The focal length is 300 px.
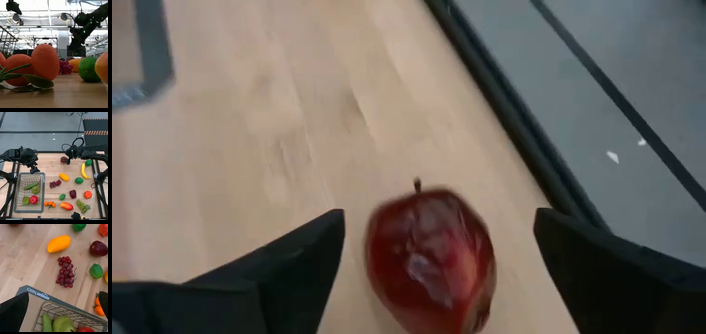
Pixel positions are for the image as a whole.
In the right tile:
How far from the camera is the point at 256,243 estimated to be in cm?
21.1

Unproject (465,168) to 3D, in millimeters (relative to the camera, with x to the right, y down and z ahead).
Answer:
(46, 0, 246)

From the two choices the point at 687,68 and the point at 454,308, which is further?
the point at 687,68

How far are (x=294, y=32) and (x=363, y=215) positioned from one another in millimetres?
202

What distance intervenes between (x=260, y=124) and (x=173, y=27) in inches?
5.96

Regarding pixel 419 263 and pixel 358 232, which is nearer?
pixel 419 263

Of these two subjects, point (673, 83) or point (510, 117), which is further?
point (673, 83)

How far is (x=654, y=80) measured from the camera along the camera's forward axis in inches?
56.65

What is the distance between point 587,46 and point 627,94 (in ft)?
1.07

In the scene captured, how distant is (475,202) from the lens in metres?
0.23

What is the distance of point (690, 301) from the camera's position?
0.05m

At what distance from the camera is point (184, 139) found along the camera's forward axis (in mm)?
241

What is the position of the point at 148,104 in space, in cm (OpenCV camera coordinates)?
(-22.3, -5.5, 25.2)

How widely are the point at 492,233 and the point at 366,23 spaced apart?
0.24m

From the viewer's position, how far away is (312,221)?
0.09 metres

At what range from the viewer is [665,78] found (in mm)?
1449

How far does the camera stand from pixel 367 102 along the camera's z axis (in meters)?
0.27
